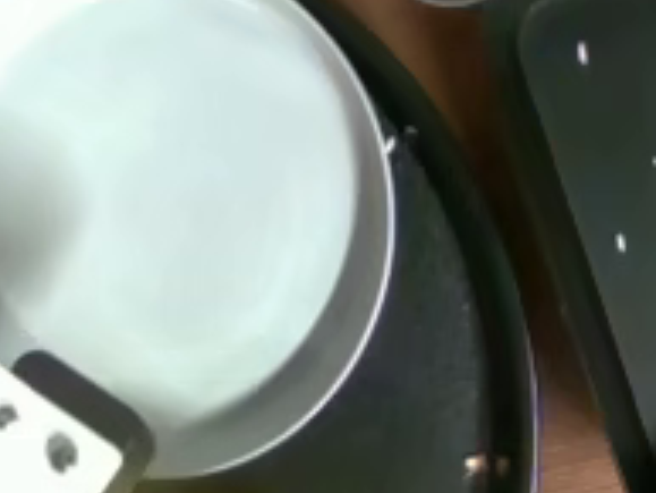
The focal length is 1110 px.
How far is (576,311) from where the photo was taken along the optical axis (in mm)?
370

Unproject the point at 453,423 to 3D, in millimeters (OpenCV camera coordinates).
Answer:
(42, 59, 387)

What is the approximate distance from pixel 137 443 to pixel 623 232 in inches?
6.85

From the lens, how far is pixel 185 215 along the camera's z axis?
0.395m

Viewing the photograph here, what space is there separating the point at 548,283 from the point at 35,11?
205 millimetres

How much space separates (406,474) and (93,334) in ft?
0.404

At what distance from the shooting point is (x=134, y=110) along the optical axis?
15.51 inches

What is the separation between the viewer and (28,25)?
39.4cm

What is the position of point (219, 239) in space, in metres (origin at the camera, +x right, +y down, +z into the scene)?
(-0.039, -0.003, 0.394)

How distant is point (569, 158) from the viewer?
14.52 inches

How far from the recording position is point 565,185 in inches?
14.58

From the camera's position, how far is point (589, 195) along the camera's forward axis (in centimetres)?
36.9

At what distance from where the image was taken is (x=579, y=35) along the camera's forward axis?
0.363 metres

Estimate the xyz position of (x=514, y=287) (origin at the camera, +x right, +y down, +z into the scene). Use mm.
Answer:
(59, 12, 361)

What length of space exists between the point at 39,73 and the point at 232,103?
76 mm

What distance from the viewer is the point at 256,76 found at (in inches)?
15.06

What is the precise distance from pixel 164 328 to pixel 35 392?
11.7cm

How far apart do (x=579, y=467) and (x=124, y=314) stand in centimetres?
16.7
